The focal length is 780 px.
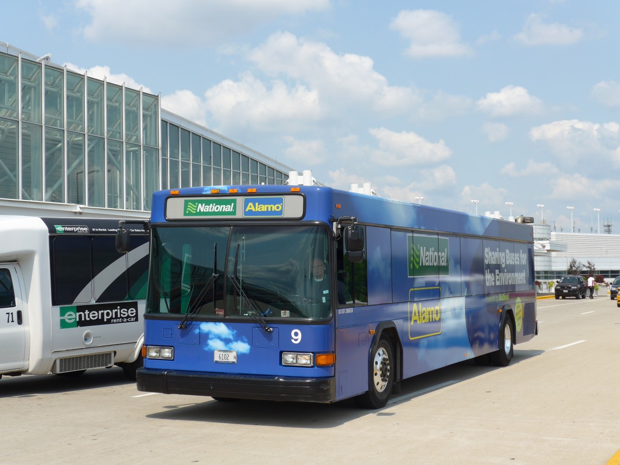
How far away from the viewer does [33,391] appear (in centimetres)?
1262

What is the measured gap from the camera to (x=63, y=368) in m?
12.2

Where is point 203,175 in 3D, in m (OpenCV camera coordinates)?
(-5.44, -2.93, 40.19)

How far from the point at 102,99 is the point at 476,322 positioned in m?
21.7

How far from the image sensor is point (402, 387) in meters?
12.4

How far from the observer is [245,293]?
9078 millimetres

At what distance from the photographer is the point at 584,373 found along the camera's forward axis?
13.5m

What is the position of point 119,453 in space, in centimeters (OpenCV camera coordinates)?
(-182, 212, 749)

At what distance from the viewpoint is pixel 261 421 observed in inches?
368

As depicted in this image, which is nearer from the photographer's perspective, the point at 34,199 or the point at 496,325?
the point at 496,325

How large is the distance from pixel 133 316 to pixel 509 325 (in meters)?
7.58

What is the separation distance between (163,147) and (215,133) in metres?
5.06

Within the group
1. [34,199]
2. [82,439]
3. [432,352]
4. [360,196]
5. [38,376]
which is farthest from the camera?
[34,199]

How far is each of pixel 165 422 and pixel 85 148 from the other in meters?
22.6

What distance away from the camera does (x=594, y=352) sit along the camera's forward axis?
1728 cm

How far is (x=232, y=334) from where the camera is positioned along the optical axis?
29.8 ft

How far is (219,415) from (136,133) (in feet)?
82.4

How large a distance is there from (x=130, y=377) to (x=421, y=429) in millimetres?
6777

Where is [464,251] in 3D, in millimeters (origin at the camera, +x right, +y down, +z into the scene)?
(2679, 337, 13617)

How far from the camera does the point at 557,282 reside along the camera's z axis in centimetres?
5472

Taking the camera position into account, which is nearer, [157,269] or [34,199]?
[157,269]

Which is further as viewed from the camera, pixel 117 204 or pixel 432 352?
pixel 117 204

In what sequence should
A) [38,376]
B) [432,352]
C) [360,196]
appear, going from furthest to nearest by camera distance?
[38,376]
[432,352]
[360,196]
